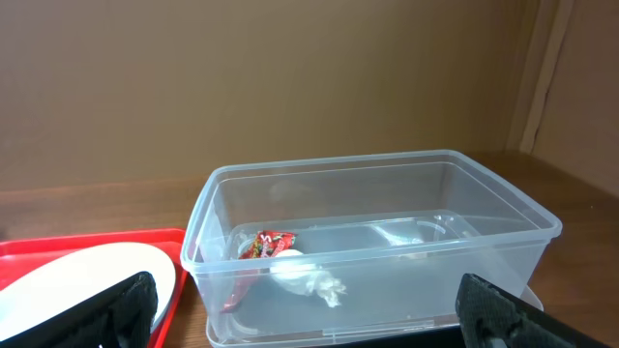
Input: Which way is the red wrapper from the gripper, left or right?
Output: left
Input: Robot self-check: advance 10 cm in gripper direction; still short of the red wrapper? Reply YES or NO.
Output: YES
